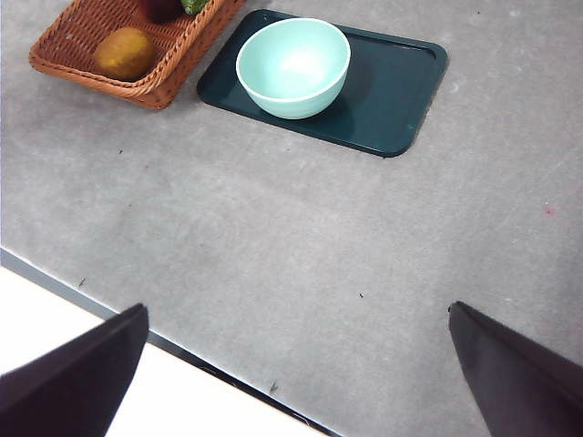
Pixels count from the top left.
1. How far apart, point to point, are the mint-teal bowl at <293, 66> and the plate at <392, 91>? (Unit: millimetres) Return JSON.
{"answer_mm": 118}
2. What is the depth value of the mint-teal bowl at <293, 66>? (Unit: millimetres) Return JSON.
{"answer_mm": 481}
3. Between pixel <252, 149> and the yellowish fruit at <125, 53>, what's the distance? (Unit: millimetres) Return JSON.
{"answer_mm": 190}
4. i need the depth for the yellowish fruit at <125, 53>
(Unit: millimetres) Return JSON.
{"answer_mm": 478}
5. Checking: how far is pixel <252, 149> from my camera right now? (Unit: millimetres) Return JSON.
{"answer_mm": 455}
